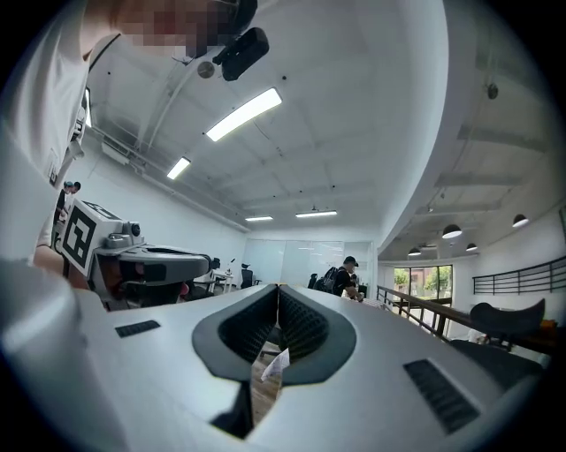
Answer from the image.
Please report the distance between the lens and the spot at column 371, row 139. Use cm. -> The range from the camera to the spot at column 371, row 139 is 216.8 cm.
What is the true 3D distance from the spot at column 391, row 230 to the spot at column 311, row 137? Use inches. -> The real-world distance between the spot at column 391, row 230 and the spot at column 311, row 137 is approximately 98.0 in.
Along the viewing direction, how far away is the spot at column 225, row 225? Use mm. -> The depth of the spot at column 225, row 225 is 5727 mm.
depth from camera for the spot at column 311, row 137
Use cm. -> The spot at column 311, row 137 lies at roughly 250.0 cm from the camera.
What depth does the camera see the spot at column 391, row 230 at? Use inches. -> In this image, the depth of the spot at column 391, row 230 is roughly 85.4 in.
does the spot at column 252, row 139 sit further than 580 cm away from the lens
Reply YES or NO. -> NO.
